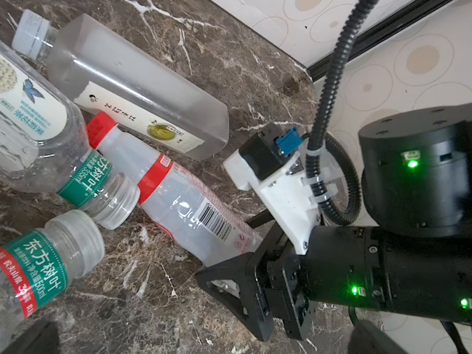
> If the photo were rotated a quarter turn counterclockwise, would the frosted bottle seen at (104, 74) end up nearer the bottom or top?
(A) top (B) bottom
B
> Which image half, left or right, should the arm drop a lid in so it shares a side with the red cap seen at (101, 124)?
(A) right (B) left
B
> If a horizontal line swept down the image from its top edge, which would it touch first, the white cap seen at (72, 223) or the red cap seen at (101, 124)?
(A) the white cap (B) the red cap
B
